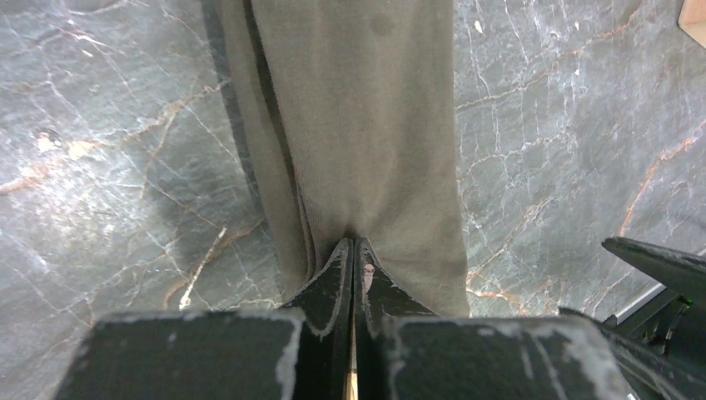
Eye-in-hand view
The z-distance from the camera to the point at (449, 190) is 16.7 centimetres.
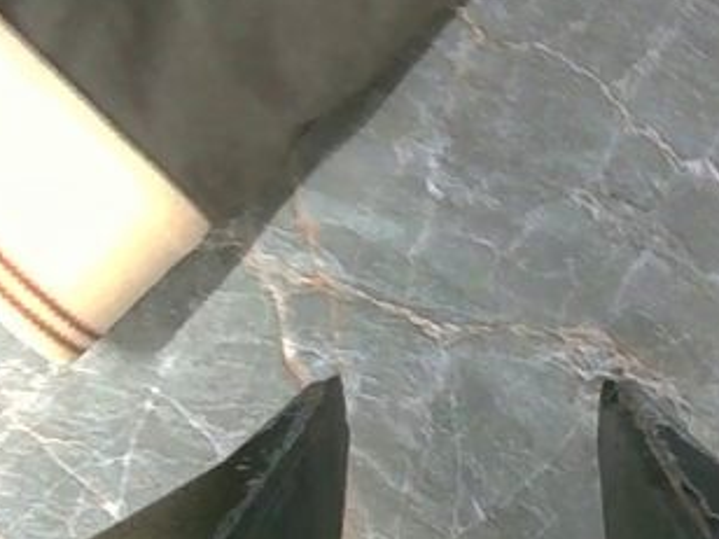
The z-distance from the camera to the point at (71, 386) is 20.0 centimetres.
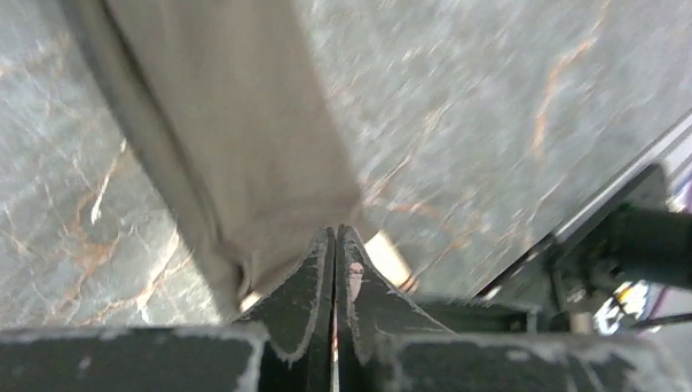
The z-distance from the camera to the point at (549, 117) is 36.4 centimetres.
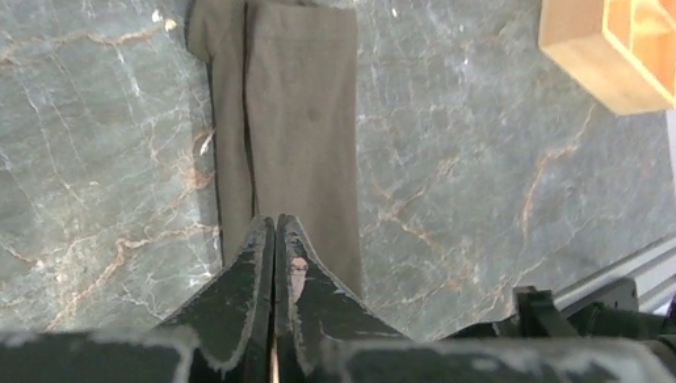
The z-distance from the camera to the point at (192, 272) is 26.3 centimetres.
